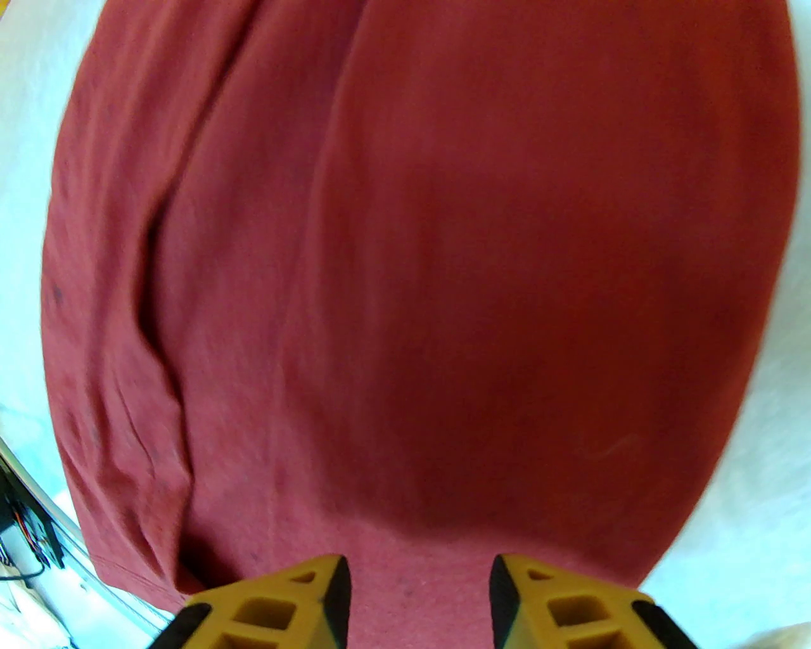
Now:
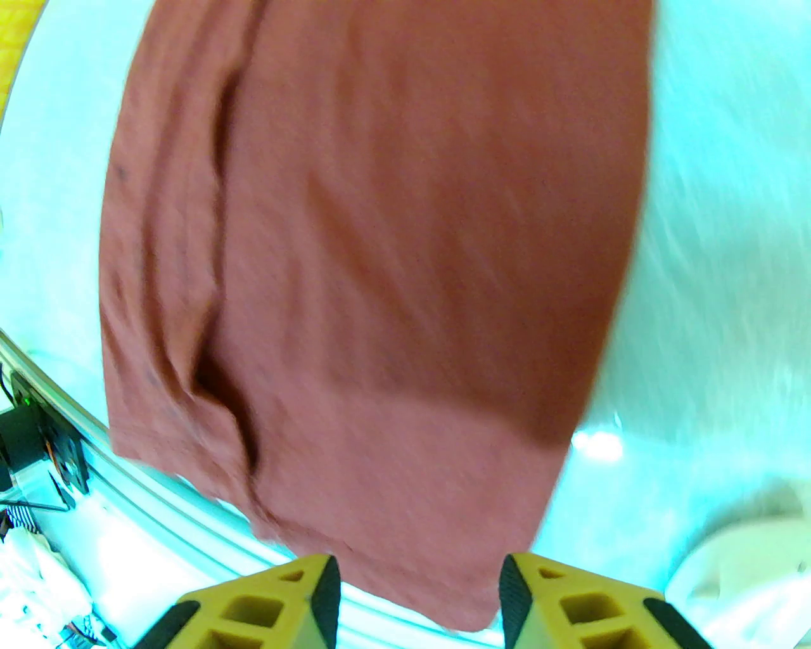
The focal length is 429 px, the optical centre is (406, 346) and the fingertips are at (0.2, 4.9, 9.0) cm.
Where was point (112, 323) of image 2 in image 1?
[75, 465]
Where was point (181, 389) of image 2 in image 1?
[157, 561]
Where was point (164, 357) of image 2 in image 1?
[138, 527]
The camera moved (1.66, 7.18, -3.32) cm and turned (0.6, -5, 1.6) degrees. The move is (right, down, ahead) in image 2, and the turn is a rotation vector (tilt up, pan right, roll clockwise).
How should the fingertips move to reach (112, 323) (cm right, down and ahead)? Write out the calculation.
Match in image 1: (75, 465)
Lens distortion: too large to triangulate
Estimated depth ≈ 20.3 cm
Right of the camera ≈ -17.3 cm
Down from the camera ≈ -1.4 cm
From the fingertips = (right, down, depth) - fingertips = (-17.3, -1.4, 20.3) - (0.2, 4.9, 9.0) = (-17.5, -6.3, 11.3) cm
Between the fingers? no
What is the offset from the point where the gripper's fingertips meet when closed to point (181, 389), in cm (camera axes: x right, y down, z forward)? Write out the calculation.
Match in image 1: (157, 561)
Lens distortion: too large to triangulate
Estimated depth ≈ 18.6 cm
Right of the camera ≈ -11.0 cm
Down from the camera ≈ 2.1 cm
From the fingertips = (right, down, depth) - fingertips = (-11.0, 2.1, 18.6) - (0.2, 4.9, 9.0) = (-11.2, -2.8, 9.6) cm
Between the fingers? no
